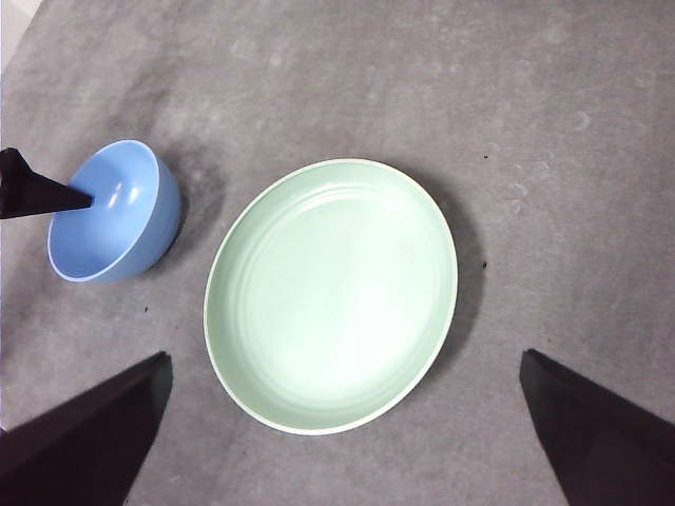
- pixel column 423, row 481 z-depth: 29.0 centimetres
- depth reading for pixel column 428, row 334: 31.0 centimetres
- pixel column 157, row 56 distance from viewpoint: 56.4 centimetres
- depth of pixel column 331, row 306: 35.5 centimetres
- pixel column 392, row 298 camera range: 33.8 centimetres
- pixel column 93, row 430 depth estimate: 9.1 centimetres
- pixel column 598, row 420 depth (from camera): 8.9 centimetres
